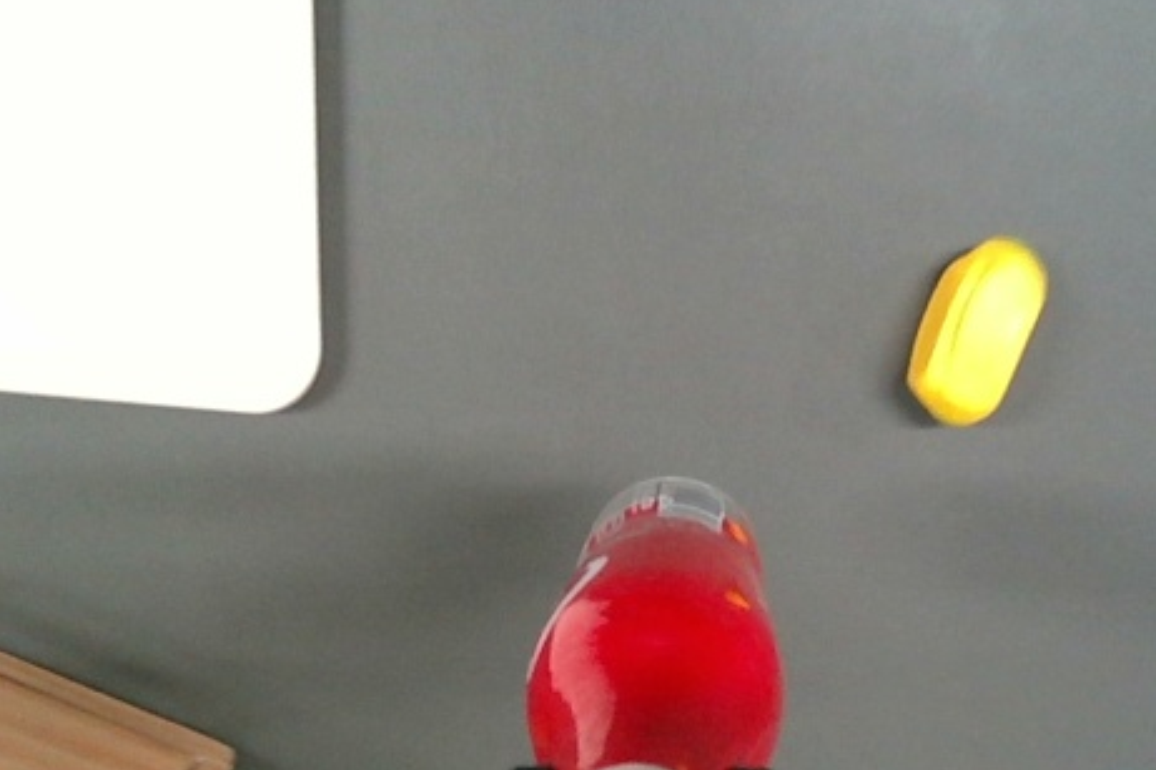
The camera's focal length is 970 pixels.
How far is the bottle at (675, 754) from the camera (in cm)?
17.1
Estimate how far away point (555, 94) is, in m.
0.424
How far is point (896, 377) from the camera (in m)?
0.461
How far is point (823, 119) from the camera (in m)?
0.427
